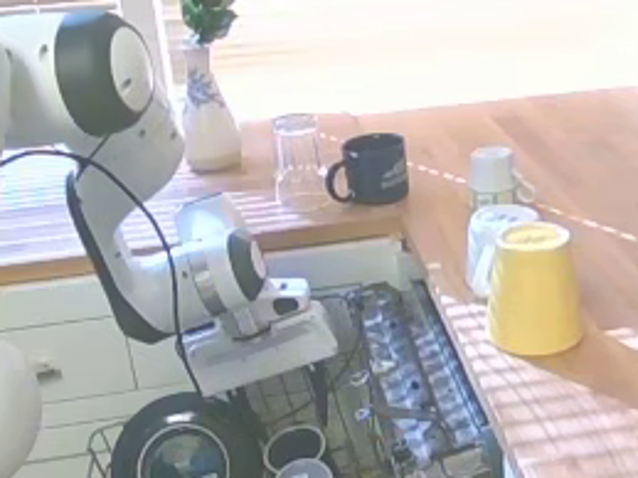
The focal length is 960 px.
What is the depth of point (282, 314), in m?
1.227
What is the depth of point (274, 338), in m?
1.256
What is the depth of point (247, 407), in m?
1.292
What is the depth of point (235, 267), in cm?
110.4
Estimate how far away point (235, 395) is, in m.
1.285
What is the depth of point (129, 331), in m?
1.103
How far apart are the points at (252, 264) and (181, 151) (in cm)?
20.6
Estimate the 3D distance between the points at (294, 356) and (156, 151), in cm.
41.7
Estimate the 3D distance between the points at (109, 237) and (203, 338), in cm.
27.7
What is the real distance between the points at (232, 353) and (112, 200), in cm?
35.4
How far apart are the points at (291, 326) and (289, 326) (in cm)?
0.3
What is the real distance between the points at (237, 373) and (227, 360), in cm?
2.1
